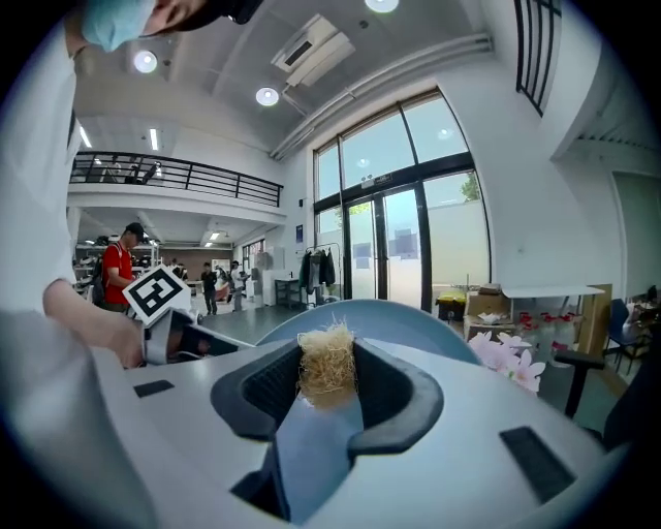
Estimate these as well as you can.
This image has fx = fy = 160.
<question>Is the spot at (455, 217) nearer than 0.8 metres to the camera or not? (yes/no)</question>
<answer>no</answer>
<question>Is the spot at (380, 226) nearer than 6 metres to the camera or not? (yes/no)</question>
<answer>yes</answer>
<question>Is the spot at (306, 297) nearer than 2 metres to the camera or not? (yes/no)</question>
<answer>no</answer>
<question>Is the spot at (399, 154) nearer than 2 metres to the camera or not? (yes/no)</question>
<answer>no</answer>
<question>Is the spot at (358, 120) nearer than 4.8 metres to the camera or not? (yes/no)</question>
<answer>yes</answer>
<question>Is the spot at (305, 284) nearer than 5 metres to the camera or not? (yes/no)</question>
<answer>yes</answer>
